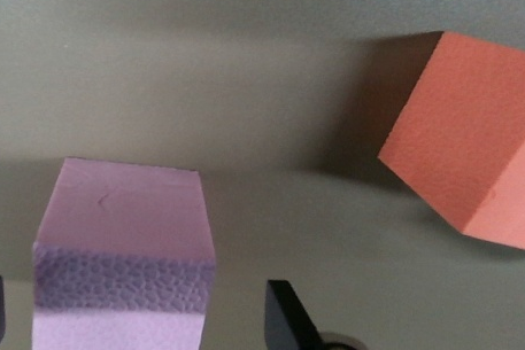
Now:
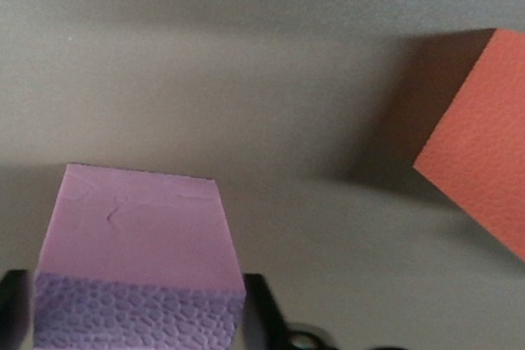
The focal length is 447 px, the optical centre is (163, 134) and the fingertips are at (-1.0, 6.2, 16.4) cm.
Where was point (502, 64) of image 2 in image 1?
[448, 63]
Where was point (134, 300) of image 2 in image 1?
[119, 269]
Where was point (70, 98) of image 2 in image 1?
[67, 98]
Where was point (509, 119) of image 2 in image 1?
[452, 111]
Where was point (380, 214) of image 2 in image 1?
[351, 202]
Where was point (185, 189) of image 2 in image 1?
[170, 179]
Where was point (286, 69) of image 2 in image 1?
[258, 70]
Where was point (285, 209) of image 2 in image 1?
[263, 198]
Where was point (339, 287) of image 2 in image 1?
[317, 271]
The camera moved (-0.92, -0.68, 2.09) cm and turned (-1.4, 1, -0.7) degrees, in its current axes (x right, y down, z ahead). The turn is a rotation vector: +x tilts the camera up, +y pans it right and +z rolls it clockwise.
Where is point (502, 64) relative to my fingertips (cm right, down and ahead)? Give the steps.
Match in image 1: (448, 63)
Lens distortion: small
With the camera's turn undone = (448, 63) rotated by (1.4, -1, 0.7) degrees = (439, 56)
Disparity in x = 439 - 502 = -63 px
Pixels from centre = 439 - 163 = 276 px
Depth = (focal length × move right - pixels from centre × move ahead) / disparity = (447 × (-0.92) - 276 × 2.09) / (-63) = (-411.24 - 576.84) / (-63) = -988.08 / (-63) = 15.7 cm
Right of the camera ≈ 12.1 cm
Down from the camera ≈ -2.5 cm
Offset = (right, down, depth) - fingertips = (12.1, -2.5, 15.7) - (-1.0, 6.2, 16.4) = (13.1, -8.7, -0.7) cm
If I closed now, would that point be between the fingertips? no
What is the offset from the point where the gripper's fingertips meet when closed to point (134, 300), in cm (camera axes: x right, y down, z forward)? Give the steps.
Match in image 1: (119, 269)
Lens distortion: small
With the camera's turn undone = (119, 269) rotated by (1.4, -1, 0.7) degrees = (110, 257)
Disparity in y = 257 - 300 = -43 px
Pixels from centre = 257 - 134 = 123 px
Depth = (focal length × move down - pixels from centre × move ahead) / disparity = (447 × (-0.68) - 123 × 2.09) / (-43) = (-303.96 - 257.07) / (-43) = -561.03 / (-43) = 13.0 cm
Right of the camera = (x - centre x) × depth / focal length = (134 - 163) × 13.0 / 447 = -0.8 cm
Down from the camera = (y - centre y) × depth / focal length = (300 - 134) × 13.0 / 447 = 4.8 cm
Offset = (right, down, depth) - fingertips = (-0.8, 4.8, 13.0) - (-1.0, 6.2, 16.4) = (0.2, -1.4, -3.4) cm
If I closed now, would that point be between the fingertips? maybe
